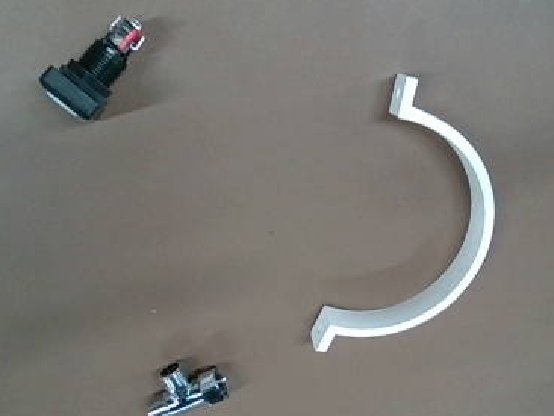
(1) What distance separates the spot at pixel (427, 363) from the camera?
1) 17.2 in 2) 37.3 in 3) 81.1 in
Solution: 1)
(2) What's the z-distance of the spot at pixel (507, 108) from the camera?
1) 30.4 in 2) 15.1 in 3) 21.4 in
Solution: 2)
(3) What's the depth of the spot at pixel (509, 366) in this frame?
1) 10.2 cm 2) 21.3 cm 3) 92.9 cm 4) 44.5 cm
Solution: 4)
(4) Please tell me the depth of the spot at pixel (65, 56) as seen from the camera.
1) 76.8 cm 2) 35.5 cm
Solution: 2)
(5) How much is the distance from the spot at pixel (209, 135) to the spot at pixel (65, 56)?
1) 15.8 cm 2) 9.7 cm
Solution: 2)
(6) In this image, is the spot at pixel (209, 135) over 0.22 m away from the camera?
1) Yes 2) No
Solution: 1)
